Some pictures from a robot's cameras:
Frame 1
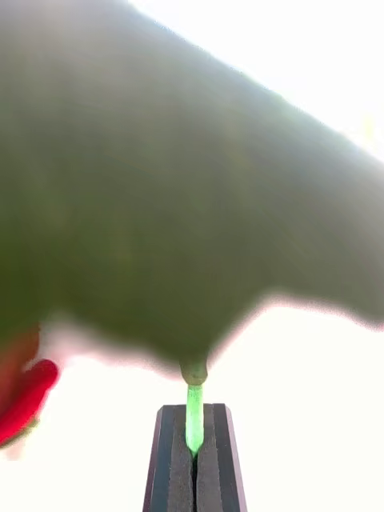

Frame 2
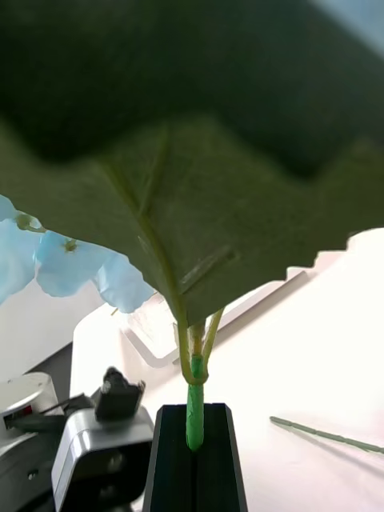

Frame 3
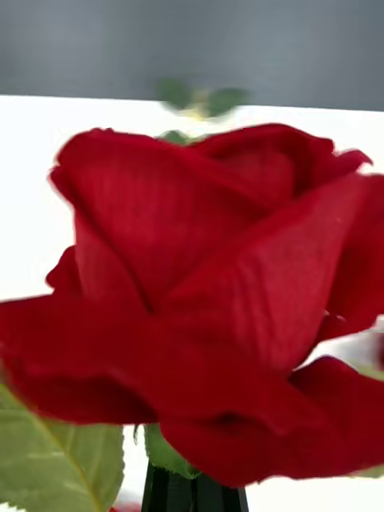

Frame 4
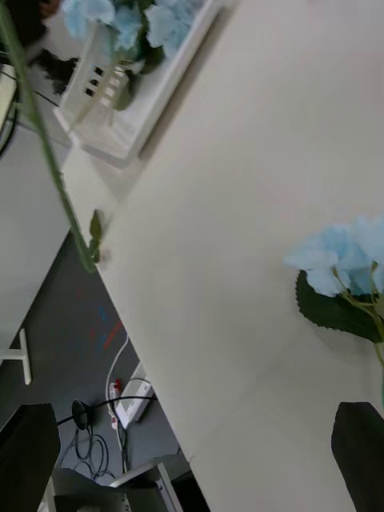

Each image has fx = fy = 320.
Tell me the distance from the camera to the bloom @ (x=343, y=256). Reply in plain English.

8.5 inches.

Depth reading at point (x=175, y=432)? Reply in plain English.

Estimated at 15.9 inches.

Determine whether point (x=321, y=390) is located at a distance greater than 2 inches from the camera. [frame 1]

Yes.

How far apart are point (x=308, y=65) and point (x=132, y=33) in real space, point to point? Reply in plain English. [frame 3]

Straight line: 7.0 inches.

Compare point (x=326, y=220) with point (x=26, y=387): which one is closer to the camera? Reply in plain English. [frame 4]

Point (x=326, y=220) is nearer the lens.

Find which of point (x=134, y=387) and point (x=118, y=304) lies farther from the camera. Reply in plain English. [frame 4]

Point (x=134, y=387), I'd say.

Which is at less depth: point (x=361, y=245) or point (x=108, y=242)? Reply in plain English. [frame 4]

Point (x=361, y=245) is the nearer one.

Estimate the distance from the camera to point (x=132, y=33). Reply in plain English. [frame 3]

The depth is 11.9 inches.

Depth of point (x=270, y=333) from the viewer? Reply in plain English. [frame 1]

5.1 inches.

